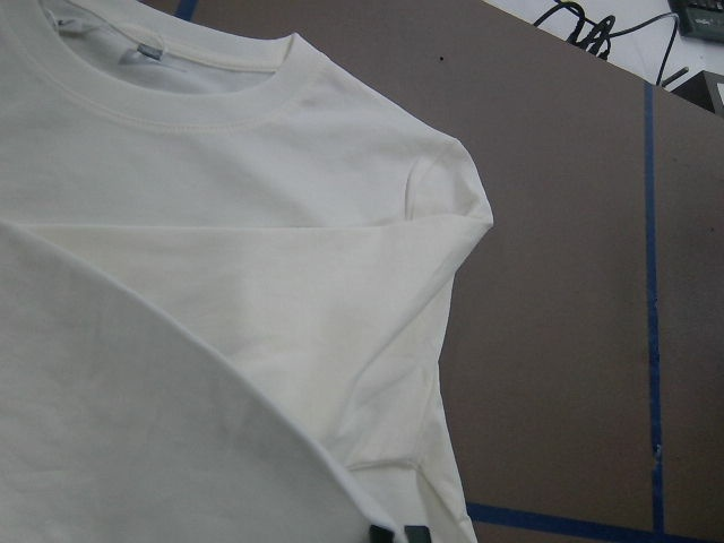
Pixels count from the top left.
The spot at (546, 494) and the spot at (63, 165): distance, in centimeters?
I'd say 34.9 cm.
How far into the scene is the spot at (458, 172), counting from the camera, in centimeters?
Roughly 38.4 cm from the viewpoint.
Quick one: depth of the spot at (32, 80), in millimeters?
The spot at (32, 80) sits about 294 mm away.
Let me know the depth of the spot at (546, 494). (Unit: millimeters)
Around 337 mm.
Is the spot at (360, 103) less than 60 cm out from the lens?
yes
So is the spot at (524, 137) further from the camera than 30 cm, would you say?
yes
